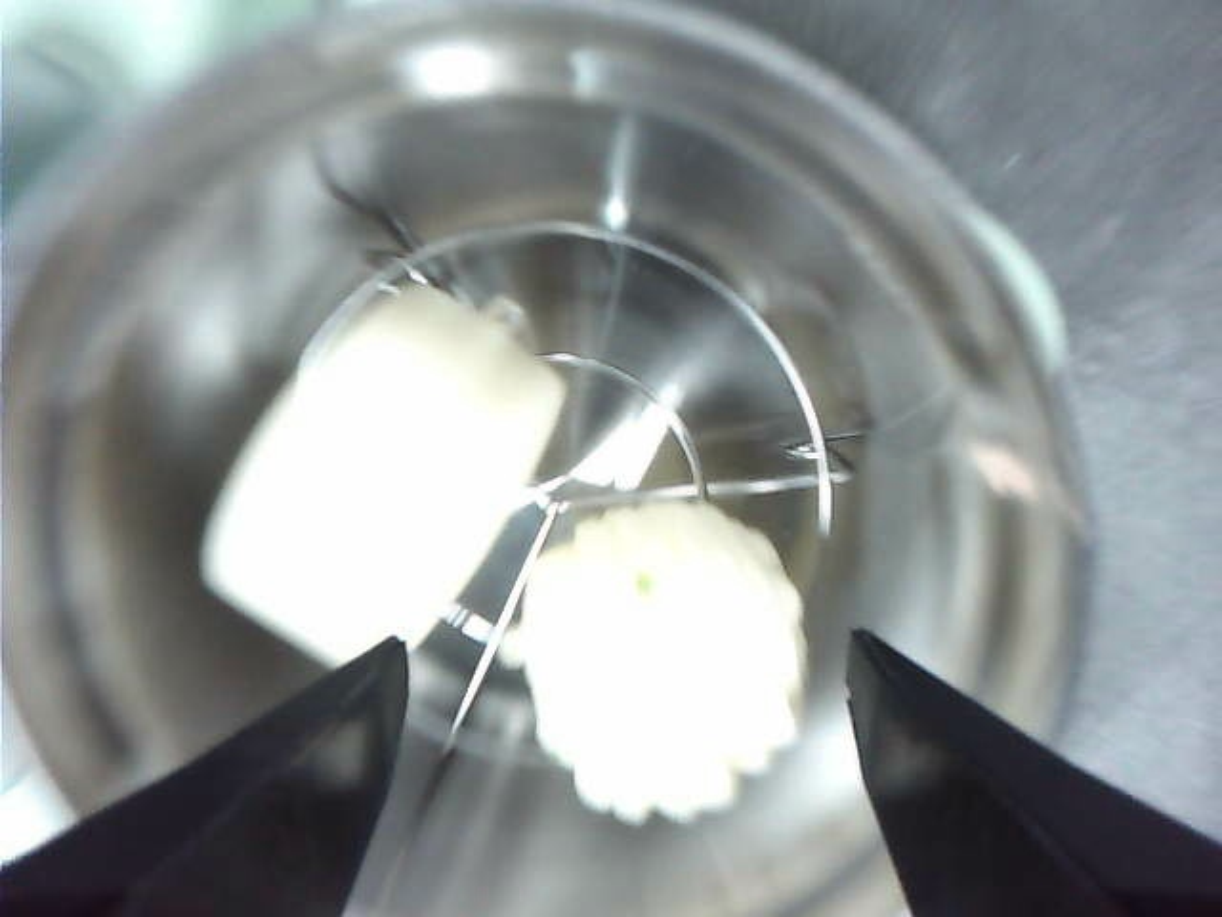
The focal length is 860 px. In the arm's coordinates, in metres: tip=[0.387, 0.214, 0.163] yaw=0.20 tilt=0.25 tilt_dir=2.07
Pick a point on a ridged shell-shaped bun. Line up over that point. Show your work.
Ridged shell-shaped bun: at (663, 654)
Where the gripper would land: (640, 619)
Offset right in the image ≈ 0.005 m
Offset up in the image ≈ -0.005 m
Image right, in the arm's axes = (cos(yaw), sin(yaw)) = (cos(0.20), sin(0.20)) = (0.980, 0.199)
Image up, in the arm's axes = (-sin(yaw), cos(yaw)) = (-0.199, 0.980)
Move = offset right × image right + offset up × image up = 0.005 × (0.980, 0.199) + (-0.005) × (-0.199, 0.980) = (0.006, -0.004) m
Target = tip + move = (0.387, 0.214) + (0.006, -0.004) = (0.393, 0.210) m
Distance to move = √(0.006² + (-0.004)²) = 0.007 m
Already lined up (within 0.02 m)? 0.007 < 0.02, so yes
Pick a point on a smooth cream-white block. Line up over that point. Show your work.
Smooth cream-white block: at (382, 469)
Where the gripper would land: (640, 619)
Offset right in the image ≈ -0.039 m
Offset up in the image ≈ 0.026 m
Image right, in the arm's axes = (cos(yaw), sin(yaw)) = (cos(0.20), sin(0.20)) = (0.980, 0.199)
Image up, in the arm's axes = (-sin(yaw), cos(yaw)) = (-0.199, 0.980)
Move = offset right × image right + offset up × image up = -0.039 × (0.980, 0.199) + 0.026 × (-0.199, 0.980) = (-0.043, 0.018) m
Target = tip + move = (0.387, 0.214) + (-0.043, 0.018) = (0.344, 0.232) m
Distance to move = √((-0.043)² + 0.018²) = 0.047 m
Already lined up (within 0.02 m)? 0.047 ≥ 0.02, so no
